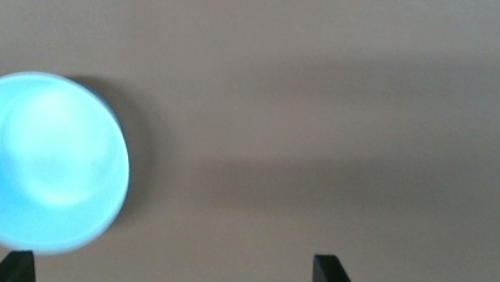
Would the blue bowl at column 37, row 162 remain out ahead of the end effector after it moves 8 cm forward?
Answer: yes
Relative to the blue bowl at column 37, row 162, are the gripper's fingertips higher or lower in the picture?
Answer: lower
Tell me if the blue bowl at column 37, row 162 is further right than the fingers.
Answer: no
